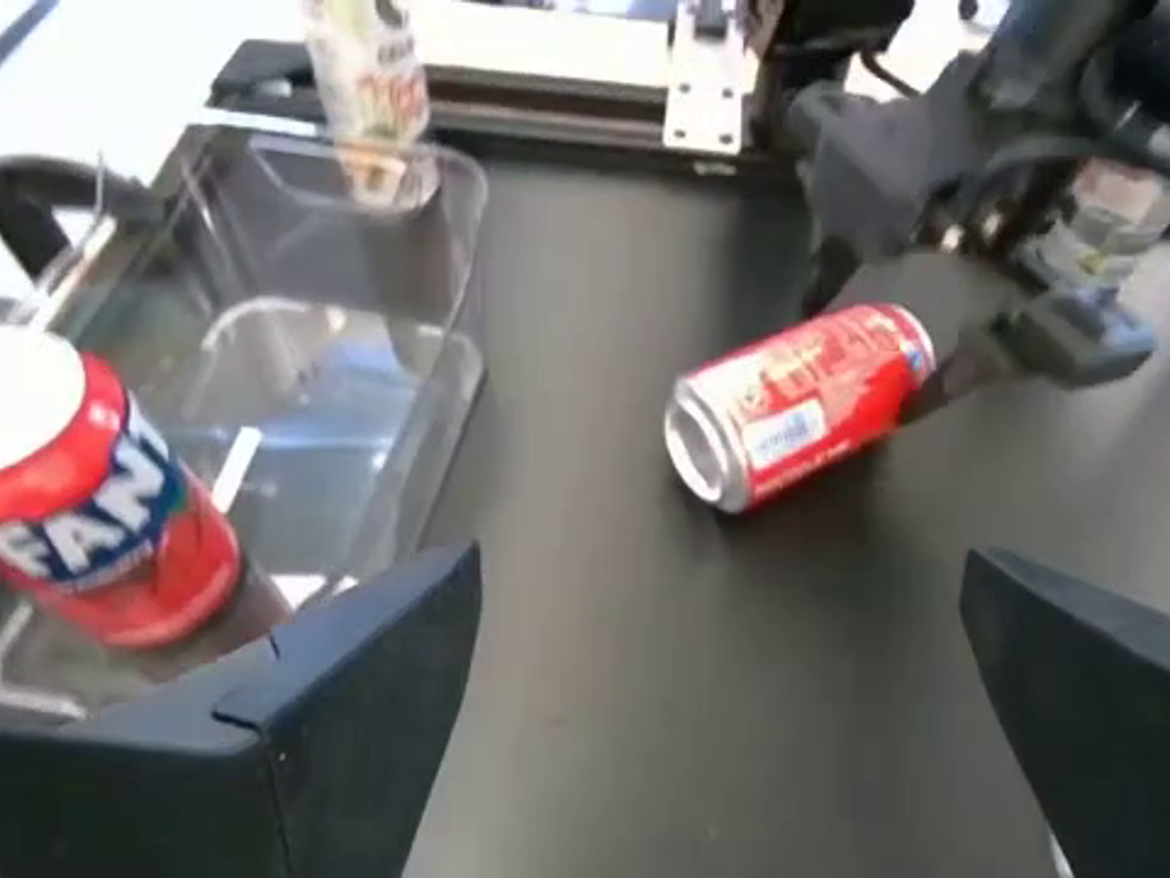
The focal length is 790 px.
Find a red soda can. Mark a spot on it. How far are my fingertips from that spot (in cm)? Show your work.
Where the fingertips would meet: at (726, 584), depth: about 11.0 cm
Red soda can: at (52, 486), depth: about 23.1 cm
Ahead = object depth - fingertip depth = 23.1 - 11.0 = 12.1 cm
Right of the fingertips: about -18.8 cm
Down from the fingertips: about -0.7 cm
Straight-line distance = sqrt(ahead^2 + right^2 + down^2) = sqrt(12.1^2 + (-18.8)^2 + (-0.7)^2) = 22.4 cm
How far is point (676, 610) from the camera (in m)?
0.350
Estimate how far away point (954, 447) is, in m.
0.412
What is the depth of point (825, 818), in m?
0.304
